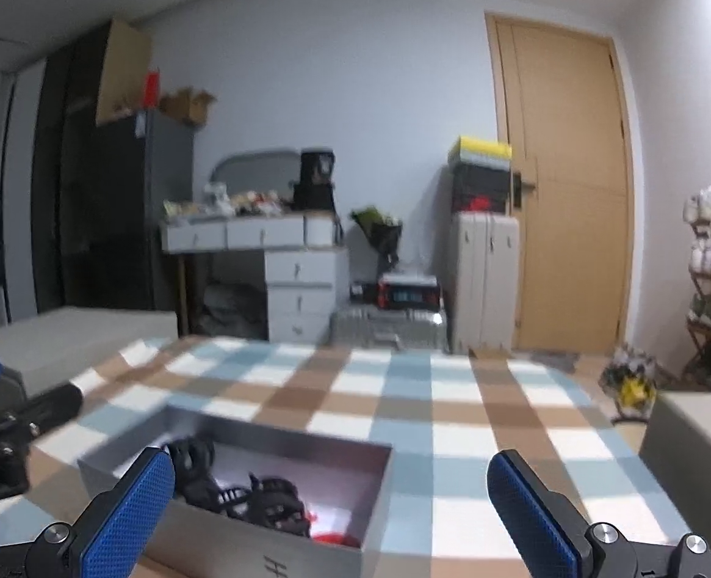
measured depth of the spot at pixel <191, 433> (inches) ... 10.0
measured depth of the spot at pixel <77, 479> (inches) ... 8.9
measured depth of the spot at pixel <356, 410> (inches) ... 15.9
measured depth of the spot at pixel <637, 303> (inches) ... 75.1
measured depth of the spot at pixel <195, 269> (inches) ... 84.2
measured depth of the spot at pixel <629, 410> (inches) ... 44.9
measured distance the spot at pixel <191, 433> to the spot at pixel <195, 269> (inches) ... 81.8
3D dist the spot at pixel <263, 548> to the spot at pixel <356, 410> (inches) ... 10.7
